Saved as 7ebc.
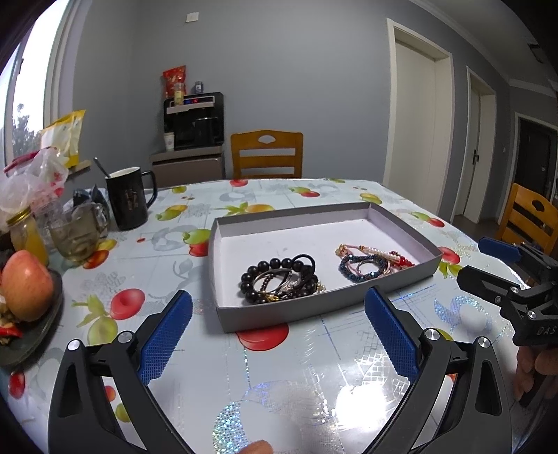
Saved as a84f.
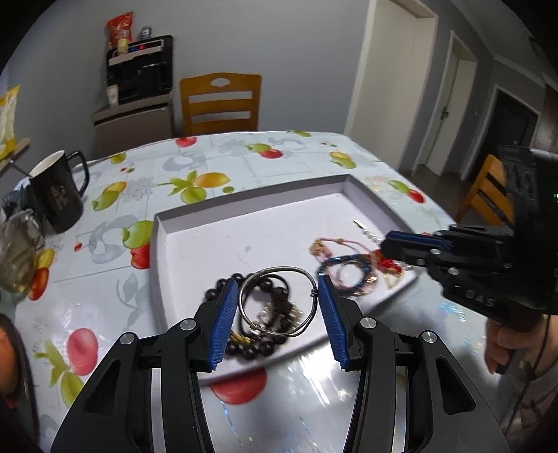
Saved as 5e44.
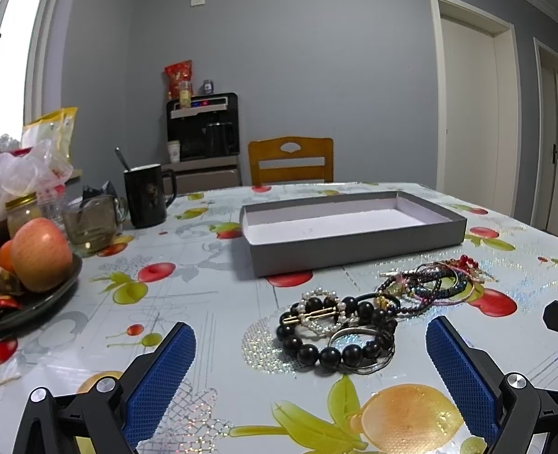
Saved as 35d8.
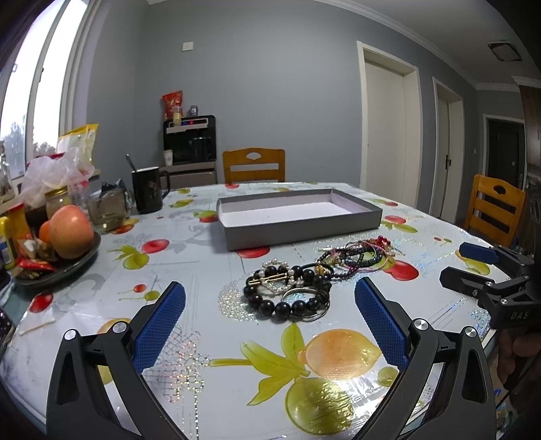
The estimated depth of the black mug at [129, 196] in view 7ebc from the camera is 34.4 centimetres.
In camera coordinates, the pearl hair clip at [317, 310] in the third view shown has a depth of 21.4 centimetres.
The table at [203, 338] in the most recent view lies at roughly 15.0 centimetres from the camera.
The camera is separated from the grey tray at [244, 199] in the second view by 27.3 centimetres.
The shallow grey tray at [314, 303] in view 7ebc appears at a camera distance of 19.1 centimetres.
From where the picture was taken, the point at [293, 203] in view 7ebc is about 49.4 centimetres away.
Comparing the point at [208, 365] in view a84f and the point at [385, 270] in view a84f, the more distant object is the point at [385, 270] in view a84f.
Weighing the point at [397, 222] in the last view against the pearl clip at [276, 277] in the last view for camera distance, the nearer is the pearl clip at [276, 277] in the last view.
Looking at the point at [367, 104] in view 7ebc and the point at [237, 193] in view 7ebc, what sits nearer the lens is the point at [237, 193] in view 7ebc.
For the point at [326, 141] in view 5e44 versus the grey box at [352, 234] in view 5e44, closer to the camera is the grey box at [352, 234] in view 5e44.
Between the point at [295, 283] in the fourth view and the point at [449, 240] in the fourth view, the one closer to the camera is the point at [295, 283] in the fourth view.
